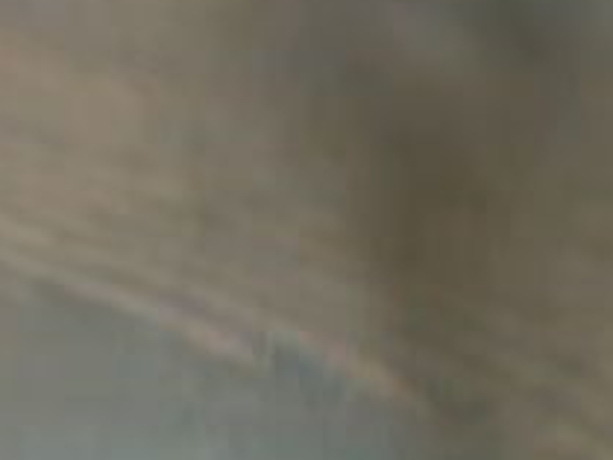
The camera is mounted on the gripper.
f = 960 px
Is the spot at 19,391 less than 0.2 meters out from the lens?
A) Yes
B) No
B
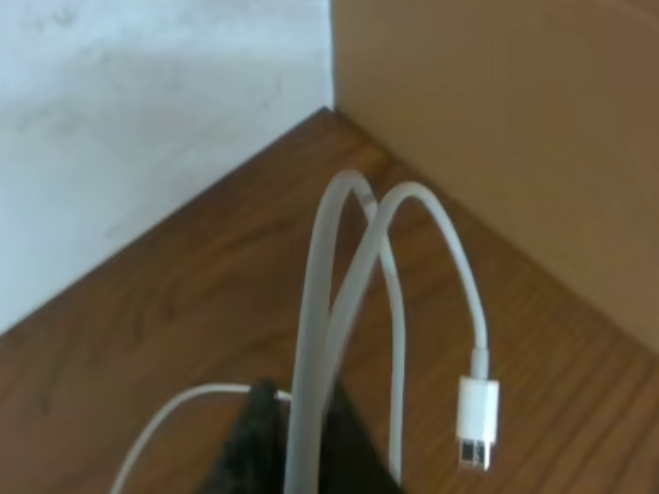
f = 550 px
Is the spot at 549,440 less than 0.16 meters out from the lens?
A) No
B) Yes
A
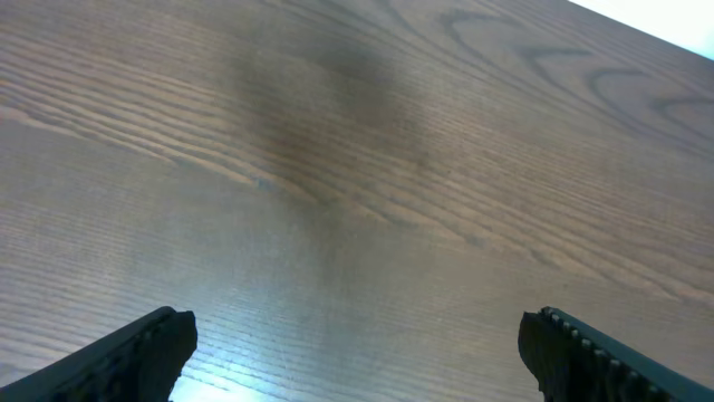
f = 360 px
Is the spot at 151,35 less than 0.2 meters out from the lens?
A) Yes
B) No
B
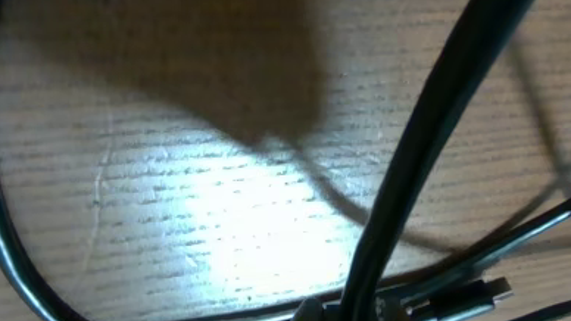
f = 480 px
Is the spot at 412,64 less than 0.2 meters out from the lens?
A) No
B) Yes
B
